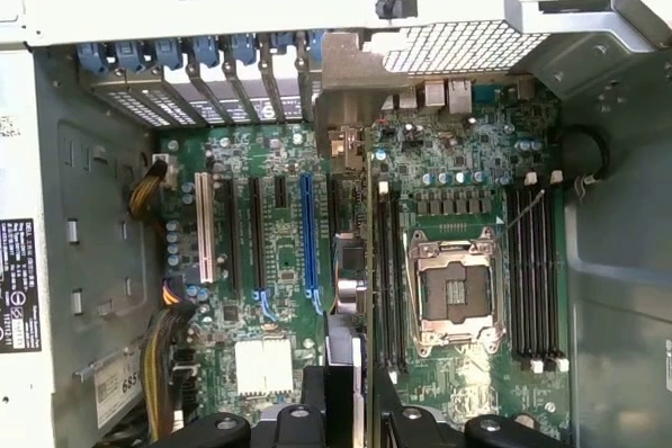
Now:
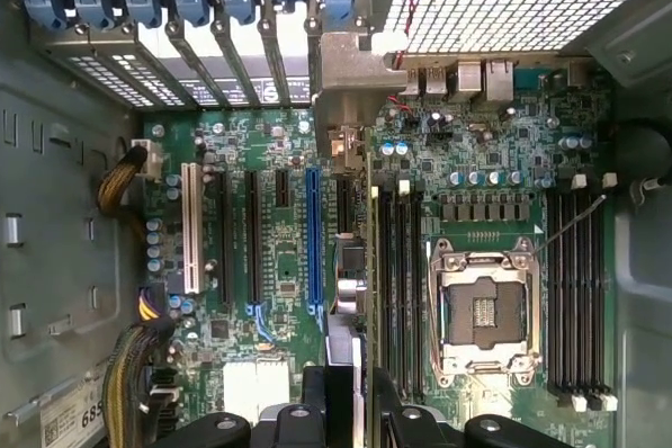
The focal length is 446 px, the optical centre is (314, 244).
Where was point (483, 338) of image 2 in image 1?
[455, 314]
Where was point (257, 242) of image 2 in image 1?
[260, 238]
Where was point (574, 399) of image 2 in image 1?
[533, 362]
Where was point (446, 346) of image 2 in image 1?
[424, 321]
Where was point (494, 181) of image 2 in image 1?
[460, 180]
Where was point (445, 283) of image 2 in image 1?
[421, 268]
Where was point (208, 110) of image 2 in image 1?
[215, 127]
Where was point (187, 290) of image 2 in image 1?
[202, 280]
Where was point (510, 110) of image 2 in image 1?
[471, 120]
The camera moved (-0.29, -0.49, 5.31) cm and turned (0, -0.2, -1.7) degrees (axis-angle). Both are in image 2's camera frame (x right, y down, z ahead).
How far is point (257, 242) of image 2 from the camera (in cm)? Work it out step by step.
Same point in image 1: (260, 238)
Lens distortion: small
With the camera's turn undone = (260, 238) rotated by (0, 0.2, 1.7) degrees = (262, 236)
Parallax in y = 236 − 242 = -6 px, too small to triangulate
Depth ≈ 30.0 cm
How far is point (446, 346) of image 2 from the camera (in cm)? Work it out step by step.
Same point in image 1: (424, 321)
Lens distortion: small
With the camera's turn undone = (424, 321) rotated by (0, 0.2, 1.7) degrees = (423, 324)
Parallax in x = 423 − 446 = -23 px
Pixels from centre = 423 − 314 = 109 px
Depth = (focal length × move right − pixels from centre × move ahead) ÷ parallax = (446 × (-0.29) − 109 × 5.31) ÷ (-23) = (-129.34 − 578.79) ÷ (-23) = -708.13 ÷ (-23) = 30.8 cm
